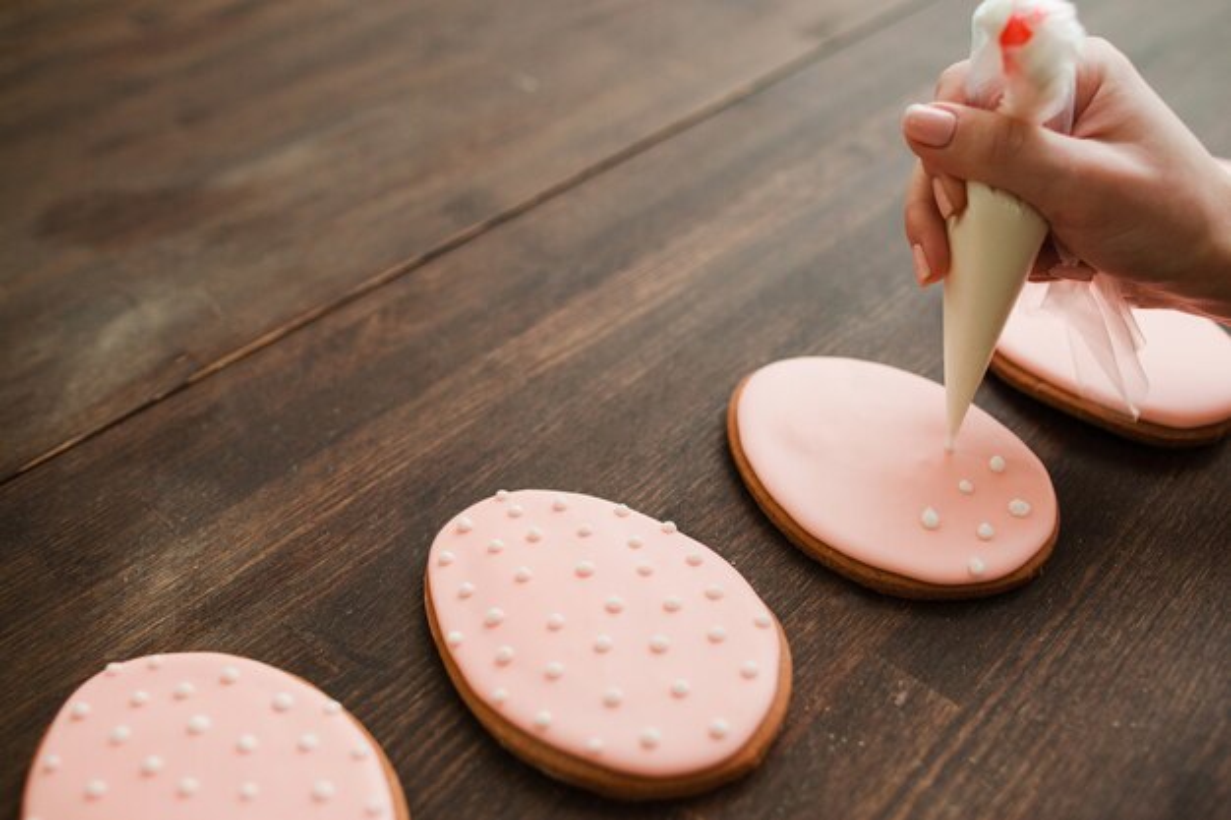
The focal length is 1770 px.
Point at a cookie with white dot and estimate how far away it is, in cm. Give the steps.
Pixel: (606, 644)
Opposite edges: (433, 545), (771, 738)
Size in the image = sqrt((771 - 433)^2 + (738 - 545)^2) = 389 px
Actual size ≈ 9.0 cm
Distance = focal length * actual size / size in the image = 1770 * 9.0 / 389 = 41.0 cm
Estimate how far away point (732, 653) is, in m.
0.408
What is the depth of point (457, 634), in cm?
41.2
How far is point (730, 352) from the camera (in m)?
0.504
